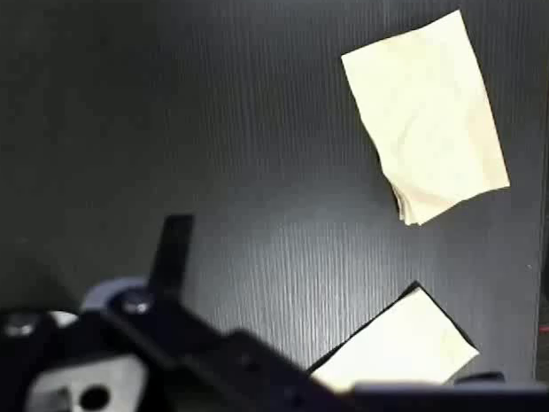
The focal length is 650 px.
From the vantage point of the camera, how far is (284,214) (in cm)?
58.7

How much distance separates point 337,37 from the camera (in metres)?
0.541

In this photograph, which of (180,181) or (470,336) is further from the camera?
(470,336)

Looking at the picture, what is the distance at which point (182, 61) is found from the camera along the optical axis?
0.525 meters

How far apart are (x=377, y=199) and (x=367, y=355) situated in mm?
162

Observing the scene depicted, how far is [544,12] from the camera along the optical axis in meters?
0.569

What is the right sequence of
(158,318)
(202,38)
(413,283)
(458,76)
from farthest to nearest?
(413,283)
(458,76)
(202,38)
(158,318)

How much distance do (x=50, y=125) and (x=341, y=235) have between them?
0.900 ft

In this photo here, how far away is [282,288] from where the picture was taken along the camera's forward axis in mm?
612

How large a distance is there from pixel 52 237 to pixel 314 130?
245 mm

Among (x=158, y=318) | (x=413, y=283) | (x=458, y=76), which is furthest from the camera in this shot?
(x=413, y=283)

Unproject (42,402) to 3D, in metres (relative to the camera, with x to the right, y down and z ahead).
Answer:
(-0.035, 0.029, 0.098)

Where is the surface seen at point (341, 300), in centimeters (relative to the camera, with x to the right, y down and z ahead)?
(6.3, 8.9, 62.6)

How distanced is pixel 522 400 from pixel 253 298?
1.703 ft

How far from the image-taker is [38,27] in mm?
498

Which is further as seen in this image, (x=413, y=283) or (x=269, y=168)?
(x=413, y=283)

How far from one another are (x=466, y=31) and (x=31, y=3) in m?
0.362

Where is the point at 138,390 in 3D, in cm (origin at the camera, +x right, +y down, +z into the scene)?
(-2.4, 3.3, 11.6)

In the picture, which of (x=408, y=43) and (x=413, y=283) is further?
(x=413, y=283)

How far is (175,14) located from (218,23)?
0.115 feet

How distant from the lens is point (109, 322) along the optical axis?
0.112 m

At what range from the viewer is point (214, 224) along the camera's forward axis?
0.578 meters

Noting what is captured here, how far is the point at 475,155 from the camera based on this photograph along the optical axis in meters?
0.602
